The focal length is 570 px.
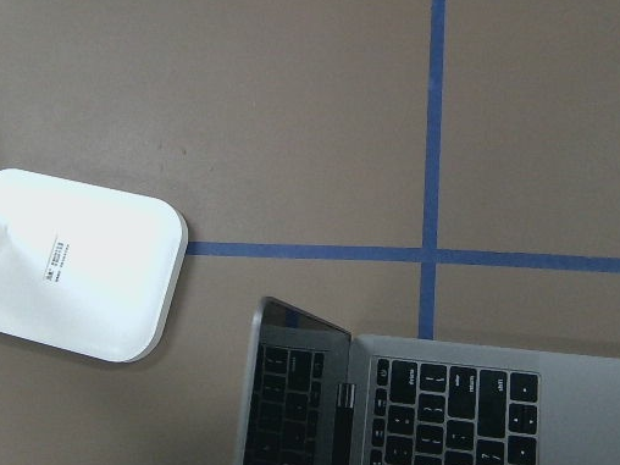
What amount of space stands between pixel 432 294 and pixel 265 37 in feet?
0.782

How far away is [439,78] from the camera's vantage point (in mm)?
421

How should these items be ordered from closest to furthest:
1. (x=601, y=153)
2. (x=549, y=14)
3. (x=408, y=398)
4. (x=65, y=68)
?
(x=408, y=398), (x=601, y=153), (x=549, y=14), (x=65, y=68)

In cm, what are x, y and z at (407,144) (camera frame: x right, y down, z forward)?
(7.0, -6.3, 41.3)

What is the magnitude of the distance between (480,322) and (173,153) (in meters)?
0.257

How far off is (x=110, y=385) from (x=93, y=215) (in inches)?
4.90

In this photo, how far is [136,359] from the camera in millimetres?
399

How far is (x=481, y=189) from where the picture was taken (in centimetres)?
39.7

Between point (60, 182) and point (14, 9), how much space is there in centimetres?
17.9

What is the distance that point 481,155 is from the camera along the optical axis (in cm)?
40.3

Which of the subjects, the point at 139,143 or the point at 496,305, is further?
the point at 139,143

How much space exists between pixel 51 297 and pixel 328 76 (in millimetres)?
262

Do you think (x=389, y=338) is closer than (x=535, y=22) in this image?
Yes

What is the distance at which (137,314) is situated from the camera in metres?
0.396

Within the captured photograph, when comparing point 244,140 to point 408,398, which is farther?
point 244,140

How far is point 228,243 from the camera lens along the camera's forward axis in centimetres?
41.4

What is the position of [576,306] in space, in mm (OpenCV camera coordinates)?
(174, 49, 369)

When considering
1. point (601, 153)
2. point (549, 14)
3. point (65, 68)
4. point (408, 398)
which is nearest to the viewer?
point (408, 398)

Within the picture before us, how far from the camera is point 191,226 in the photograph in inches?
16.61

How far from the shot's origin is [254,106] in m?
0.438

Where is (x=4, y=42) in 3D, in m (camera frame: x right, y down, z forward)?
(-0.261, -0.163, 0.485)

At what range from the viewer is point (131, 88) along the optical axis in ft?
1.498

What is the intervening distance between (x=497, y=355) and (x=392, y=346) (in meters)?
0.067
